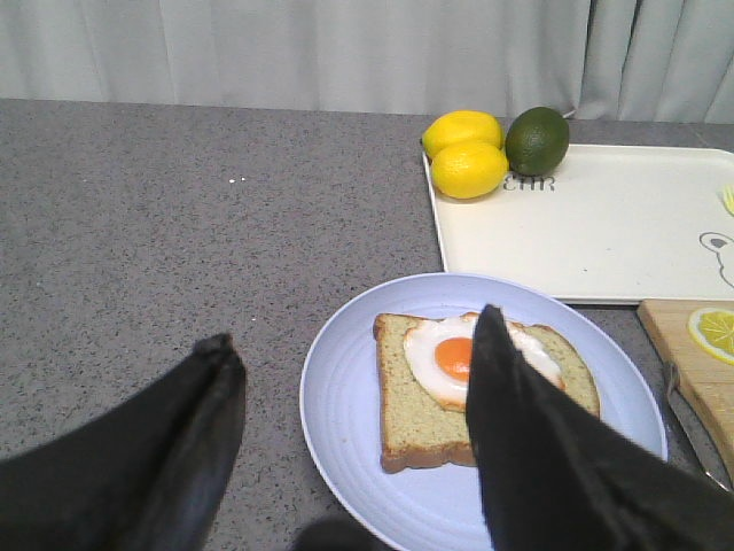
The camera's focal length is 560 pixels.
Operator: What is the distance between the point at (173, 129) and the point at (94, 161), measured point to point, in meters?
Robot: roughly 0.104 meters
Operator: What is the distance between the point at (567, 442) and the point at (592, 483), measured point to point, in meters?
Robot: roughly 0.007 meters
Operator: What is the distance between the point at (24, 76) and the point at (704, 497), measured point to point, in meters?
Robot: roughly 0.828 meters
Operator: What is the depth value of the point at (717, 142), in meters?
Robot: roughly 0.722 meters
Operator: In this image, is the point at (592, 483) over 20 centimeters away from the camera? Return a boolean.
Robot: false
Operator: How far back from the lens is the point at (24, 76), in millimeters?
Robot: roughly 706 millimeters
